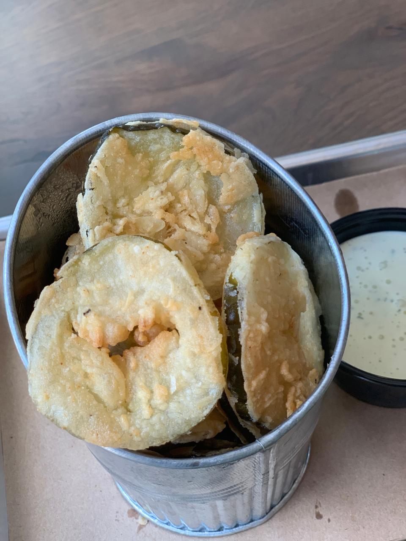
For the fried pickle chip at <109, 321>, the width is 0.052 meters.
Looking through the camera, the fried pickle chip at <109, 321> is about 0.205 meters away.
